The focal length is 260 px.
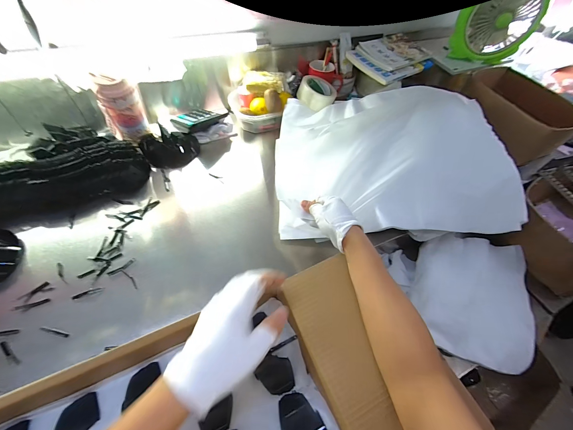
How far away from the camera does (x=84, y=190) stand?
0.577 meters

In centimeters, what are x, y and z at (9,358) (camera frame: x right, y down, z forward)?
(-42.4, 22.0, 39.2)

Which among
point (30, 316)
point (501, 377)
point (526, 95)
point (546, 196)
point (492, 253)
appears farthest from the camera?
point (526, 95)

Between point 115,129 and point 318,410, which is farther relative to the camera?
point 115,129

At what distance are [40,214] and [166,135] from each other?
0.317m

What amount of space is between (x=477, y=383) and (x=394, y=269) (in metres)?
0.506

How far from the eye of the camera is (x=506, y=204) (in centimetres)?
58.0

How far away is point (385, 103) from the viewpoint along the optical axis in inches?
27.24

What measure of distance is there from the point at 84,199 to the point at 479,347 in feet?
3.166

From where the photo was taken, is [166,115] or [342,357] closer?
[342,357]

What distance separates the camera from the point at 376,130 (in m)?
0.625

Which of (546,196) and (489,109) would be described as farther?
(546,196)

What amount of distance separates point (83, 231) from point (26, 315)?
0.557ft

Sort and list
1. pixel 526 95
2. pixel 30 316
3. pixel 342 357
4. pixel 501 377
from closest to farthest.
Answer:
pixel 342 357, pixel 30 316, pixel 501 377, pixel 526 95

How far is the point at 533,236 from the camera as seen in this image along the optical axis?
0.692 m

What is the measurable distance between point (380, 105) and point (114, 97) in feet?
2.128

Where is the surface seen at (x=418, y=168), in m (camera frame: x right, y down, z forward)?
(0.290, -0.102, 0.559)

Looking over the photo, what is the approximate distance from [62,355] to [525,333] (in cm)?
95.9

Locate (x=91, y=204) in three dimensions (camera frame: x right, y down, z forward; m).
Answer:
(-0.442, -0.023, 0.580)

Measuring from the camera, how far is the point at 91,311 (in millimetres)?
444

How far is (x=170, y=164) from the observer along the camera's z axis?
69.6cm

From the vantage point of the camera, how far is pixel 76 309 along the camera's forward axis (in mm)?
441

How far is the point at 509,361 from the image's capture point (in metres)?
0.594
